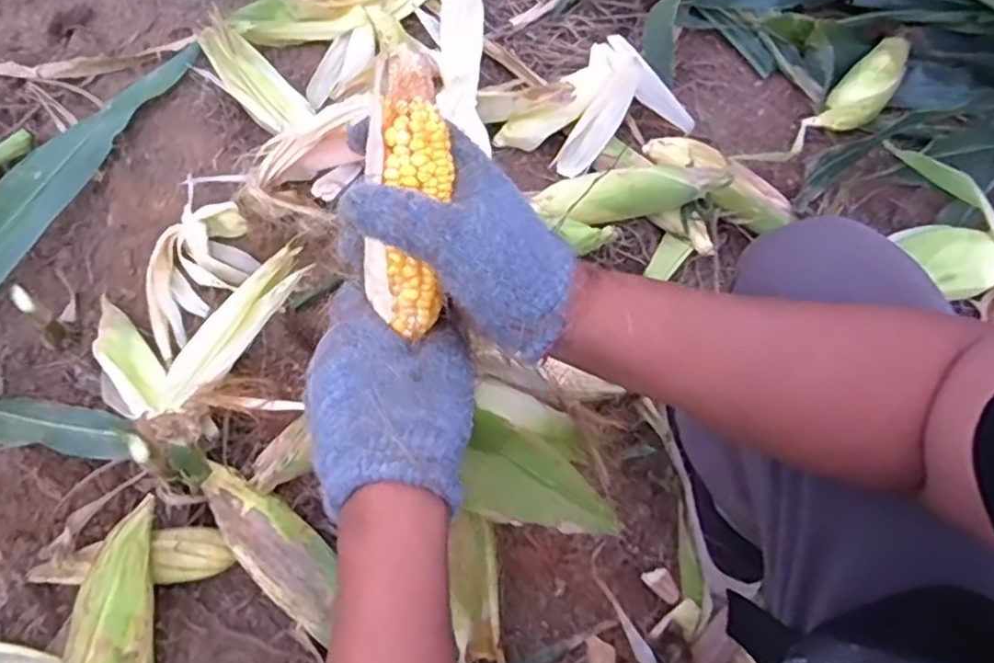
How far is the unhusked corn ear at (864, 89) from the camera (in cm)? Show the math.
Edge pixels: (909, 41), (829, 130)
Physical size ≈ 18.1 cm
Apparent size = √((909 - 829)² + (130 - 41)²) = 120 px
Focal length ≈ 690 px
Depth = focal length × physical size / apparent size = 690 × 18.1 / 120 = 104.1 cm
